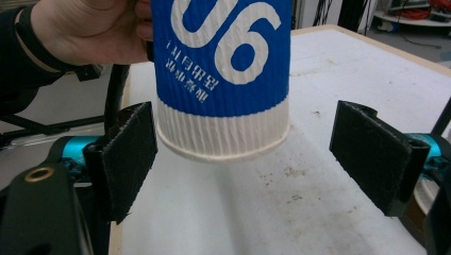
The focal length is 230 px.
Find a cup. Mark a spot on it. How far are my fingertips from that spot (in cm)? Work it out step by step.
Where the fingertips would meet: at (243, 140), depth ≈ 11.2 cm
Cup: at (221, 38), depth ≈ 8.8 cm
Ahead = object depth - fingertip depth = 8.8 - 11.2 = -2.4 cm
Right of the fingertips ≈ -1.0 cm
Down from the fingertips ≈ -4.0 cm
Total distance = sqrt(ahead^2 + right^2 + down^2) = sqrt((-2.4)^2 + (-1.0)^2 + (-4.0)^2) = 4.8 cm
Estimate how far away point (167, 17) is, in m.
0.090
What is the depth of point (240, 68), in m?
0.094
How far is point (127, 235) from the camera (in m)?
0.204
